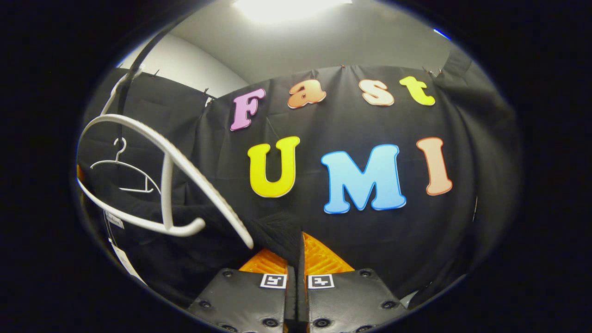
sensor-to-spot at x=344, y=266 distance: 8 cm
closest between the spot at x=336, y=89 and the spot at x=370, y=241: the spot at x=370, y=241
closer: the spot at x=393, y=158 or the spot at x=288, y=270: the spot at x=288, y=270
camera depth of the spot at x=305, y=145: 68 cm
the spot at x=227, y=94 range from camera: 100 cm
